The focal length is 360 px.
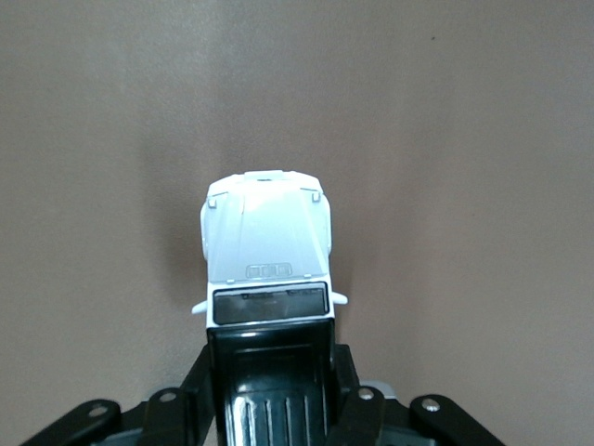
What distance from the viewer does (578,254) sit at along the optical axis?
7.67 inches

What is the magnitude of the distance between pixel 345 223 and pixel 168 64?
4.25 inches

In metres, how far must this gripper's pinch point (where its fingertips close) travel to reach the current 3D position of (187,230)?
0.074

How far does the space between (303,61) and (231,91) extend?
0.036m

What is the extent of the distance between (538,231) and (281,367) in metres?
0.155

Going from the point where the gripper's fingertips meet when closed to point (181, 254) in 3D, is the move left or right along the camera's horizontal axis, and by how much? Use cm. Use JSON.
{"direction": "left", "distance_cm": 4.5}

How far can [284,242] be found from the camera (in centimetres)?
13.6

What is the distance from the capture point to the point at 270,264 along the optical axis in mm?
134

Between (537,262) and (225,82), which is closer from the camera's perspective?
(225,82)

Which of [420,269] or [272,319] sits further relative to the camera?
[420,269]

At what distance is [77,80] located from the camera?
0.153m

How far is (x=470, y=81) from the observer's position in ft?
0.576

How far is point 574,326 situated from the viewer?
0.656 feet

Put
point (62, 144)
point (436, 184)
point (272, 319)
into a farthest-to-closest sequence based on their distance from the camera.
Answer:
point (436, 184)
point (62, 144)
point (272, 319)

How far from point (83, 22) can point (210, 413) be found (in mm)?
169

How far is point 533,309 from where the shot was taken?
195 mm

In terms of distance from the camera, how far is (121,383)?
0.563 ft

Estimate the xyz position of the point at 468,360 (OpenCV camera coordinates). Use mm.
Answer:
(92, 73, 194)

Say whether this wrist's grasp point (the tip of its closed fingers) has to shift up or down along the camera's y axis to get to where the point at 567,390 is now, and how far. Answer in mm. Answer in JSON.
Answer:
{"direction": "down", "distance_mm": 31}

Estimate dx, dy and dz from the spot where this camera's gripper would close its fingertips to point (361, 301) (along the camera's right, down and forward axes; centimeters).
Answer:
(4.2, -2.5, 1.8)

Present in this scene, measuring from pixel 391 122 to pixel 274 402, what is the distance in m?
0.133

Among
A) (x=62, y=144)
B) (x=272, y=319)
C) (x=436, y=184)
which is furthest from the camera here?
(x=436, y=184)

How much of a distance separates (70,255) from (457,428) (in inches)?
6.53

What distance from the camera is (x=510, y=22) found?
0.572 ft

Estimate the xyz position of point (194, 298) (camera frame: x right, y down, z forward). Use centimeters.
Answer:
(-5.0, 3.4, 17.1)

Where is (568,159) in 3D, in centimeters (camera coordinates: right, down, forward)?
(14.1, -3.6, 18.7)
